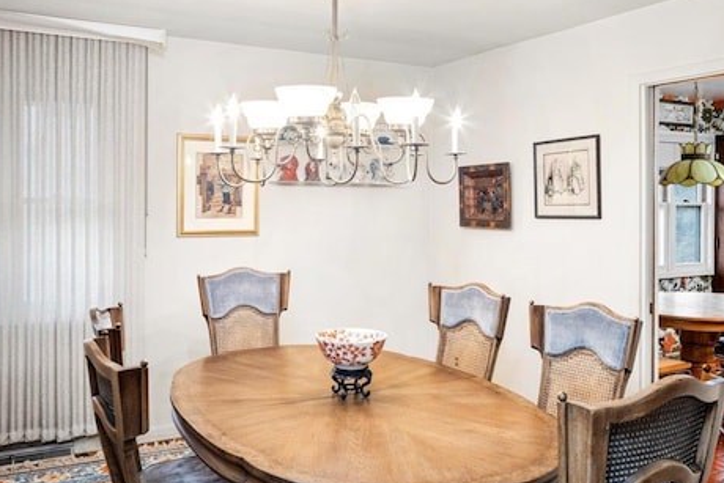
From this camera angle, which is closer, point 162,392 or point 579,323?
point 579,323

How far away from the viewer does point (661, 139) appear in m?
6.24

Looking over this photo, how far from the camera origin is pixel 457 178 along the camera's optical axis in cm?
493

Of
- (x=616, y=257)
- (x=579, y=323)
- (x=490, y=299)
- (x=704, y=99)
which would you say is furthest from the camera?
(x=704, y=99)

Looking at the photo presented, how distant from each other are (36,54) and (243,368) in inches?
87.7

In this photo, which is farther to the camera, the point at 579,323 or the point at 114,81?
the point at 114,81

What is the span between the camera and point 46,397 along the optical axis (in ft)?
12.8

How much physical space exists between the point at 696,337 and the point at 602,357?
265cm

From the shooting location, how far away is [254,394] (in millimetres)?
2513

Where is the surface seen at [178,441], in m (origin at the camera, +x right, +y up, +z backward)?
(-1.13, -1.23, -4.22)

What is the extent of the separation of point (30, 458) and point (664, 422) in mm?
3569

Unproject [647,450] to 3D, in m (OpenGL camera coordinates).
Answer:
(0.58, -0.43, -1.39)

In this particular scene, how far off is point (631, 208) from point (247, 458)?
8.39 feet

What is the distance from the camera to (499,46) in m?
4.42

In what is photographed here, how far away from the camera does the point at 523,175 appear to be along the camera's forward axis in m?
4.33

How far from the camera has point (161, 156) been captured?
13.8 feet

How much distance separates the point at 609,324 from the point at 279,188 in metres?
2.63

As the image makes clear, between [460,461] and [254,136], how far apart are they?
1544 mm

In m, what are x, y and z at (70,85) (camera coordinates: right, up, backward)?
(-1.66, 0.88, -3.91)

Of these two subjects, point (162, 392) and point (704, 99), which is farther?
point (704, 99)

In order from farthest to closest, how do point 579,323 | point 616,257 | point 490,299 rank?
1. point 616,257
2. point 490,299
3. point 579,323

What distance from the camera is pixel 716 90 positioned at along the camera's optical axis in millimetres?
5975

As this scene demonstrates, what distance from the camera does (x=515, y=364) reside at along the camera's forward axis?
439 centimetres
